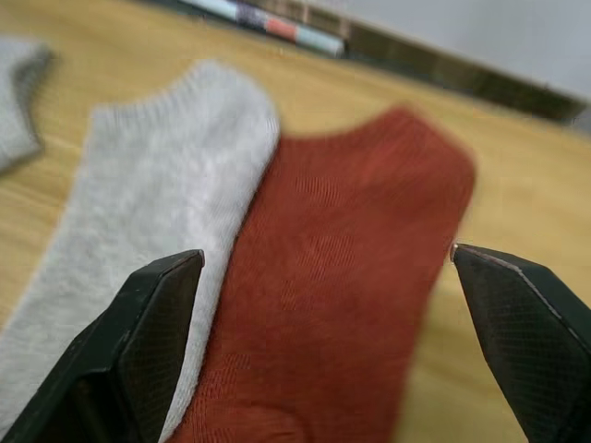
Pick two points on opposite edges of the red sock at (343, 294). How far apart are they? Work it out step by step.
Physical span ≈ 8.4 cm
Endpoints: (232, 257), (420, 321)
Span in the image = sqrt((420 - 232)^2 + (321 - 257)^2) = 199 px
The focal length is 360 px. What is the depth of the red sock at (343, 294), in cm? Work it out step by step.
Distance = focal length * physical span / span in the image = 360 * 8.4 / 199 = 15.2 cm
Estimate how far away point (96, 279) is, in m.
0.15
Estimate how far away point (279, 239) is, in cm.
16.0
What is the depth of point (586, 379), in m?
0.06
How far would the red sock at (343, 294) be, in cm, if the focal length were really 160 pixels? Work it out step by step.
Distance = focal length * physical span / span in the image = 160 * 8.4 / 199 = 6.8 cm
